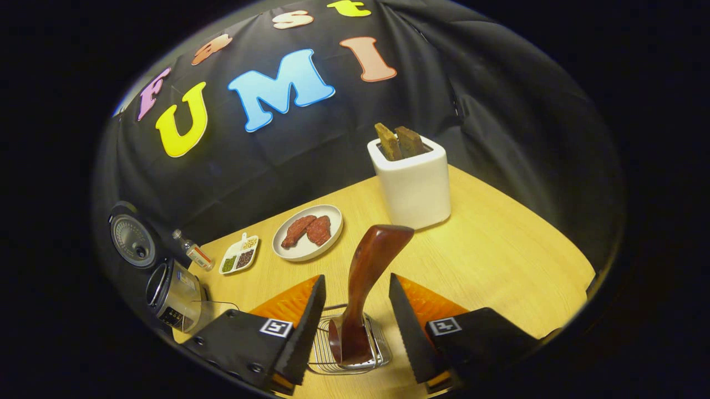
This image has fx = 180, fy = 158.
### Report the depth value at the surface at (231,180).
A) 33.9 cm
B) 57.5 cm
C) 165.3 cm
D) 97.5 cm
B) 57.5 cm

### Report the depth value at the divided dish seen at (239,255).
A) 44.4 cm
B) 91.3 cm
C) 21.6 cm
D) 187.9 cm
A) 44.4 cm

### Report the depth value at the wooden table seen at (499,249).
A) 21.9 cm
B) 10.5 cm
A) 21.9 cm

